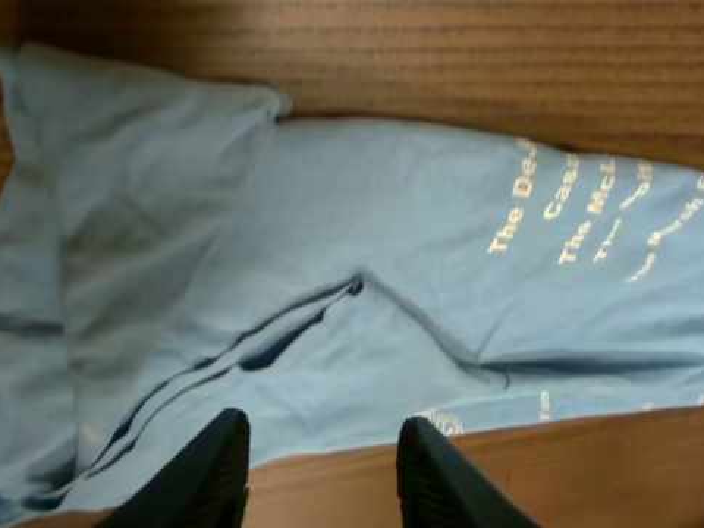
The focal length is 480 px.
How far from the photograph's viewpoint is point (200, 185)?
0.147 metres

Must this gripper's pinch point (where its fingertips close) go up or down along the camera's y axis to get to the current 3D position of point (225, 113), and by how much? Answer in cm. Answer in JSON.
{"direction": "up", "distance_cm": 7.9}

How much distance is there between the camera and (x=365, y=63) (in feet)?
0.573

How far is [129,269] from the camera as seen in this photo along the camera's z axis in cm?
16.3

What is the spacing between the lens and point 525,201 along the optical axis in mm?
197

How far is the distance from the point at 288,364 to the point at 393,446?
110mm

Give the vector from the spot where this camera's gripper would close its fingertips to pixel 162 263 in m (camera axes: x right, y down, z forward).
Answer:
(-0.061, -0.034, 0.070)

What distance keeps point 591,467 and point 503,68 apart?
0.296m

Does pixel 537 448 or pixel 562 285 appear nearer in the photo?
pixel 562 285

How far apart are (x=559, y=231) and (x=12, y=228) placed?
221 mm

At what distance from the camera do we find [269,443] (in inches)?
9.58

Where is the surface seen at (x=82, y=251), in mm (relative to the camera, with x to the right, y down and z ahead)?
(-93, -4, 159)

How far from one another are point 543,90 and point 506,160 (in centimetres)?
3.7

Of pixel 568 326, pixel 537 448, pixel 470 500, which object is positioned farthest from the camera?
pixel 537 448

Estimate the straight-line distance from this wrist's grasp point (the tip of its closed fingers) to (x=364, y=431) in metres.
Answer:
0.178

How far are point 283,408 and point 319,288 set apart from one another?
70 millimetres

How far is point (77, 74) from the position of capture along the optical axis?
12.9 centimetres

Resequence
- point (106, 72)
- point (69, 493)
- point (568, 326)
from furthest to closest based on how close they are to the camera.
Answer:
1. point (568, 326)
2. point (69, 493)
3. point (106, 72)

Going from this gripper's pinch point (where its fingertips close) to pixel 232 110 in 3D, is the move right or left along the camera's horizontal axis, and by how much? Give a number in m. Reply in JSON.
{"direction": "left", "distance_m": 0.030}

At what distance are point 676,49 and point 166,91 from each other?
0.662 feet

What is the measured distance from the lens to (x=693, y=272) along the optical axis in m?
0.267

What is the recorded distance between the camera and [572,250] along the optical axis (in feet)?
0.722

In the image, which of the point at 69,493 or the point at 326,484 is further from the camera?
the point at 326,484

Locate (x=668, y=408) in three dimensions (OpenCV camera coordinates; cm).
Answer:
(21.5, 9.9, 33.4)

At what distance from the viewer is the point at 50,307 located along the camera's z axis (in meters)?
0.189

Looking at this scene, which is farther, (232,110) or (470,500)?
(232,110)

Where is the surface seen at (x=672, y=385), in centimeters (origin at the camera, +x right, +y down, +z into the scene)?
(19.5, 7.4, 29.9)
